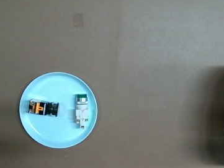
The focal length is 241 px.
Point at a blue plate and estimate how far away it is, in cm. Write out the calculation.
Position in the image: (56, 136)
Endpoints: (30, 82), (86, 138)
Apparent size = √((86 − 30)² + (138 − 82)²) = 79 px
True size ≈ 18.8 cm
Distance from the camera = focal length × true size ÷ apparent size = 241 × 18.8 ÷ 79 = 57.4 cm
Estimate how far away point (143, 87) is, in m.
0.587
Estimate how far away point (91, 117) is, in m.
0.588
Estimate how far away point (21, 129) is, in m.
0.600
